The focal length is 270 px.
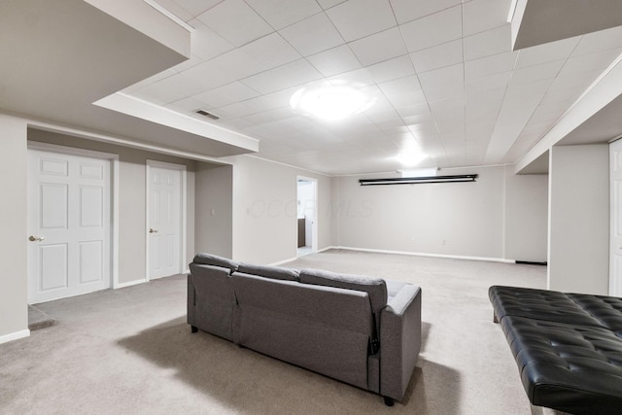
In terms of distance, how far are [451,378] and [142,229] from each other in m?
4.61

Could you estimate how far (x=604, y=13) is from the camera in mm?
1189

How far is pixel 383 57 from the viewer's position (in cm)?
192

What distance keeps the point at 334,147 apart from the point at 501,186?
452 centimetres

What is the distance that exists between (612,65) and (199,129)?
3.81m

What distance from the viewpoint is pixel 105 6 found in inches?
49.3

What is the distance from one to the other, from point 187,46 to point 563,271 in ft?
15.4

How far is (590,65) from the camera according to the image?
1.99m

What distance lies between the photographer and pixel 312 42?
1.74 metres

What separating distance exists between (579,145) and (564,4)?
317 centimetres

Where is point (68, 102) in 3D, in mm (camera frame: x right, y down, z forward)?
(-2074, -898, 2326)

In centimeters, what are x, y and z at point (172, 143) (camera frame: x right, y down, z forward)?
(-189, -87, 371)

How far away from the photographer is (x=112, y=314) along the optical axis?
3.14 m

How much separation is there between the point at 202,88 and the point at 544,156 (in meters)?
4.92

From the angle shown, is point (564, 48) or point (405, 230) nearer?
point (564, 48)

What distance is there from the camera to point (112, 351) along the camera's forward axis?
234 centimetres

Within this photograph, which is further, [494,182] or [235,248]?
[494,182]

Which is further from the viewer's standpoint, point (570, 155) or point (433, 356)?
point (570, 155)

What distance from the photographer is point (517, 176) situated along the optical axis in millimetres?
6230

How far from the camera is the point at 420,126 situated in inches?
138

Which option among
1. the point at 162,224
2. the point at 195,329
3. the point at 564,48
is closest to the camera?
the point at 564,48

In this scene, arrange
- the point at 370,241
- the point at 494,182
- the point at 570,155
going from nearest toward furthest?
the point at 570,155 < the point at 494,182 < the point at 370,241

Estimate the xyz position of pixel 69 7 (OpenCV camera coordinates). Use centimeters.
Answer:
(-108, -89, 121)
